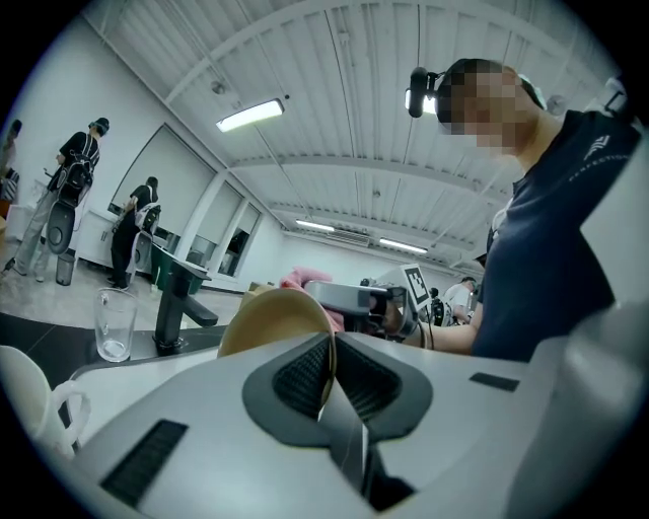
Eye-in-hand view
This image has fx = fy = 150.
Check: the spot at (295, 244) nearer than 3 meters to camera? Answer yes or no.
no
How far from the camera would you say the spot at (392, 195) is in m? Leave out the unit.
2.53
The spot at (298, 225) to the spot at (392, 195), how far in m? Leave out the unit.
3.17
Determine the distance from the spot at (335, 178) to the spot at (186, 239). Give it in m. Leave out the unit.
3.28
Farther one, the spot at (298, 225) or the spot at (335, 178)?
spot at (298, 225)
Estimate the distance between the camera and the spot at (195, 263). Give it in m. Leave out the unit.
2.95
